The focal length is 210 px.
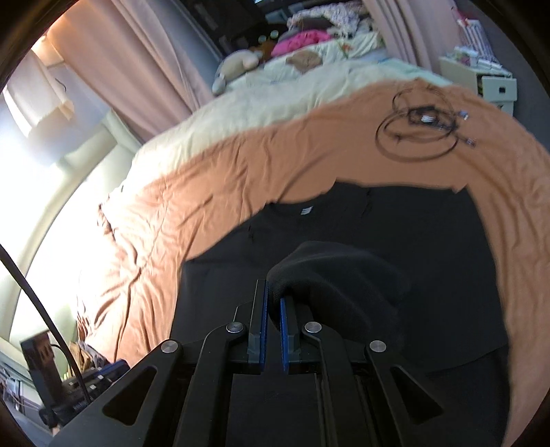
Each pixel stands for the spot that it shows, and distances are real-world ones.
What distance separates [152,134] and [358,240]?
68.40 inches

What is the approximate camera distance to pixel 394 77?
1.760 ft

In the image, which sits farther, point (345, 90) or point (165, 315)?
point (345, 90)

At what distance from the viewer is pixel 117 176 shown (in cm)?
118.7

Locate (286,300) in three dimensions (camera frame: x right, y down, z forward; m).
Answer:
(0.006, 0.028, 0.093)

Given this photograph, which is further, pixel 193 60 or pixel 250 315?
pixel 193 60

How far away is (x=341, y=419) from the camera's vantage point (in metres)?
0.04

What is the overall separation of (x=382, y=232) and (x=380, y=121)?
1.311 feet

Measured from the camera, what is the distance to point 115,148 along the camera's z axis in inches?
47.61

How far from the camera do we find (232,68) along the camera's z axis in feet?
3.74

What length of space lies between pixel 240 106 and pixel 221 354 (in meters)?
1.04

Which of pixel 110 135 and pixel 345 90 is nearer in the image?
pixel 345 90

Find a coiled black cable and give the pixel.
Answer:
(418, 138)

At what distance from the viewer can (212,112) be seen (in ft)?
3.00

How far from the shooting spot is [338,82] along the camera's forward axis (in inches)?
25.43

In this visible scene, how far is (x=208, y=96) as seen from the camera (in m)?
1.21

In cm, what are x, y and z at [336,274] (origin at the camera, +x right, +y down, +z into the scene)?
(3.3, 2.1, 11.1)

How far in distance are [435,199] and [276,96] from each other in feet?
2.79
